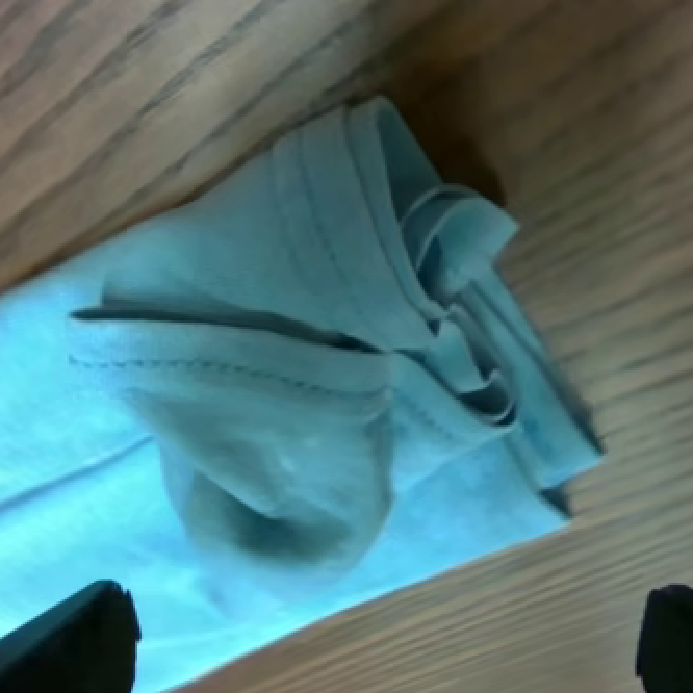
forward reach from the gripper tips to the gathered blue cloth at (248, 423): 5.4cm.
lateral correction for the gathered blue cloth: Left.
